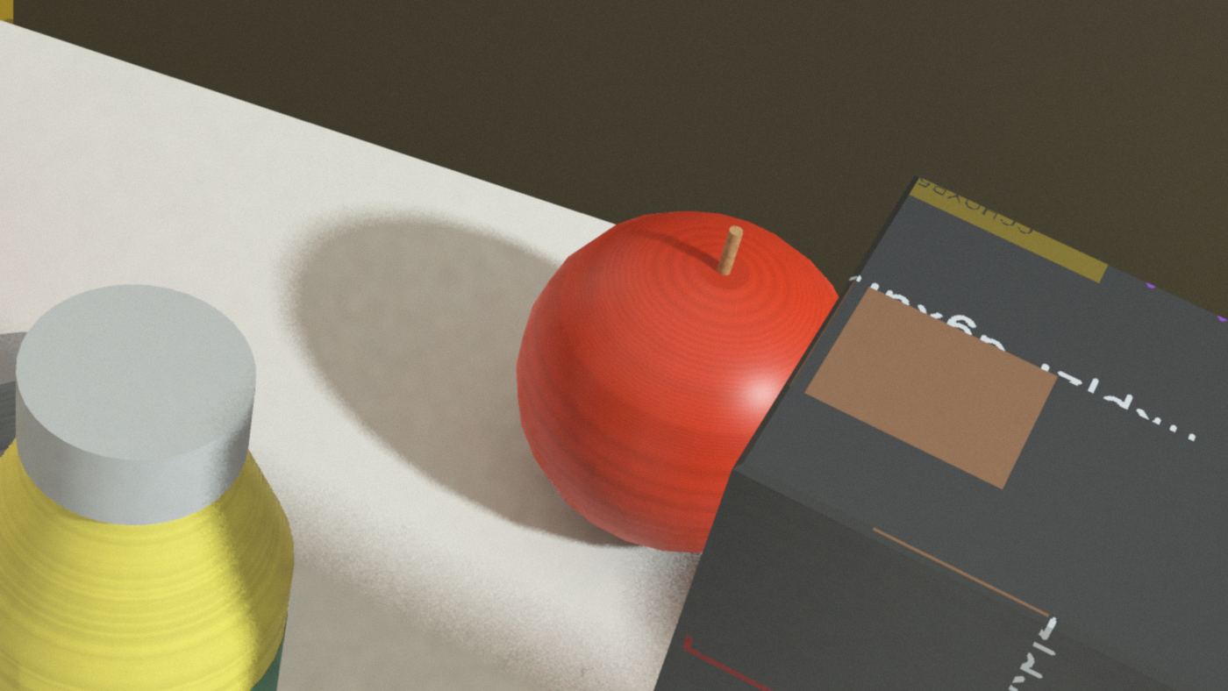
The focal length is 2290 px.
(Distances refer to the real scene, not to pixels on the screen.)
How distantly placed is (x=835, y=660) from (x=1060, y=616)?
0.094ft

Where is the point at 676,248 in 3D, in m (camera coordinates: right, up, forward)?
(0.011, 0.018, 0.419)

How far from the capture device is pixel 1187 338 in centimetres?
26.6

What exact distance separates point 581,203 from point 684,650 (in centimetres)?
59.9

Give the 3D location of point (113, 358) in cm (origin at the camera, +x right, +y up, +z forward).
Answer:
(-6.4, -0.2, 29.2)

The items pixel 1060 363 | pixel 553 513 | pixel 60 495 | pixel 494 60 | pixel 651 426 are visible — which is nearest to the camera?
pixel 1060 363

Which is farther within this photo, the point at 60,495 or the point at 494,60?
the point at 494,60

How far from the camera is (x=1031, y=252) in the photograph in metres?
0.27

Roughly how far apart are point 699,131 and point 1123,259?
6.13 inches

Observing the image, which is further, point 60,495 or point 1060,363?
point 60,495

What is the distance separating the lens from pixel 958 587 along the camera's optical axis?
0.24 m

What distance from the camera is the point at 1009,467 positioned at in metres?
0.25

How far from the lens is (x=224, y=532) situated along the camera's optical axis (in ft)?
0.99

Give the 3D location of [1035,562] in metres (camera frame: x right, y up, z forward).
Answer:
(0.044, -0.023, 0.238)

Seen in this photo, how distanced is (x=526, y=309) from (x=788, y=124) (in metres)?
0.34

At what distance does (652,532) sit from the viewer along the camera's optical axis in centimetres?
42.2

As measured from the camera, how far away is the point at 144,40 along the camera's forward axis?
2.813 ft

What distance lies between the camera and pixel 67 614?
0.30 metres

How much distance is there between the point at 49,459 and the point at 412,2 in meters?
0.54

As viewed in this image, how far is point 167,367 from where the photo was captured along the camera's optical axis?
293 mm

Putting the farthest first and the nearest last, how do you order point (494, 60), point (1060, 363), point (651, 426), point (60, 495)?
point (494, 60) > point (651, 426) > point (60, 495) > point (1060, 363)

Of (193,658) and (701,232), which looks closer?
(193,658)

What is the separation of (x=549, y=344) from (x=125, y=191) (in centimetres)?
11.8
